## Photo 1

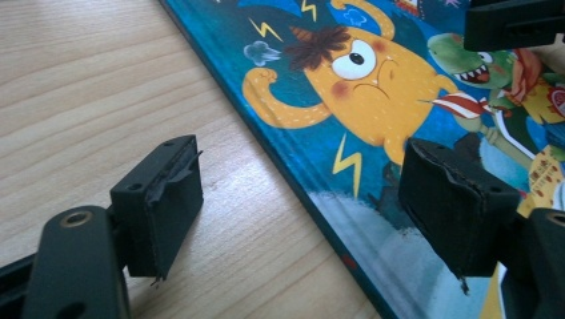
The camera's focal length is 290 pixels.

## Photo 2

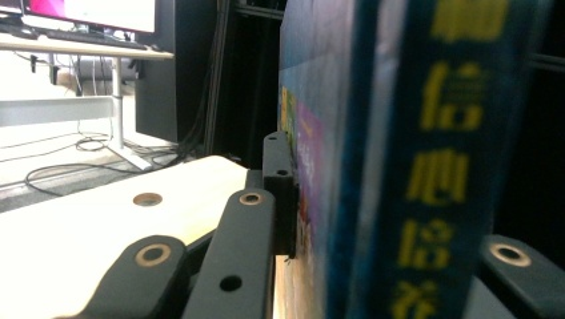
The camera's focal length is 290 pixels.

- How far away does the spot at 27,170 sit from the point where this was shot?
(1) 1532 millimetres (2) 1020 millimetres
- (1) 1532 millimetres
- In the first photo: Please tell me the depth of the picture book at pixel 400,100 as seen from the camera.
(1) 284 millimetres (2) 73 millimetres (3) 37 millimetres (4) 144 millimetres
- (4) 144 millimetres
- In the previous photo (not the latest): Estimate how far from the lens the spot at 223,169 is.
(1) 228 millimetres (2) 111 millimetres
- (2) 111 millimetres
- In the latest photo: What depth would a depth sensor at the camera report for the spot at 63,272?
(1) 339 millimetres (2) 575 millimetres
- (1) 339 millimetres
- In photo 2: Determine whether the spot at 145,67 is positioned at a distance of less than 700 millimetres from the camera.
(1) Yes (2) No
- (2) No
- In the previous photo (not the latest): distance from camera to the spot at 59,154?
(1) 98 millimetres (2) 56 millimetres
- (1) 98 millimetres
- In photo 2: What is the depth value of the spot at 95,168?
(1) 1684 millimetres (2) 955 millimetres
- (1) 1684 millimetres
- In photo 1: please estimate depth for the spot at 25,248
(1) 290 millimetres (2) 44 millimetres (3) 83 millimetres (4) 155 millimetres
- (3) 83 millimetres
